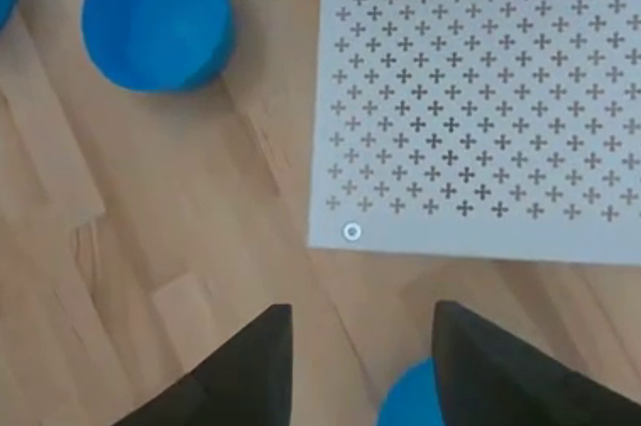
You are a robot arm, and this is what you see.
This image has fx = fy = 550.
How far across, left or right, is the white perforated rack near x=565, y=78 from the jaws (millimeters)?
Should be 106 mm right.
you need to point at the white perforated rack near x=565, y=78 - up or down in your camera picture?
Up, in its own frame.
How far must you still advance to be level with the white perforated rack near x=565, y=78 (millimeters)?
167 mm along the approach axis.
